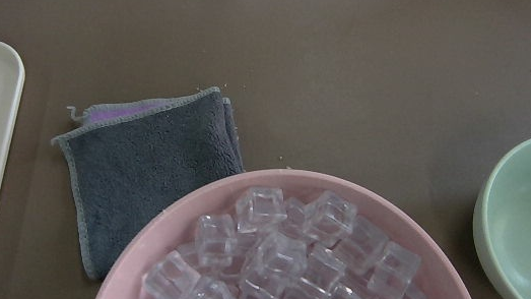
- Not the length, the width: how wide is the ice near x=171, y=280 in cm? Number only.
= 2.6
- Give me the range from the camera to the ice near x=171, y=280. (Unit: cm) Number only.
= 27.8
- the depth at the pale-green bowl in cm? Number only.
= 34.2
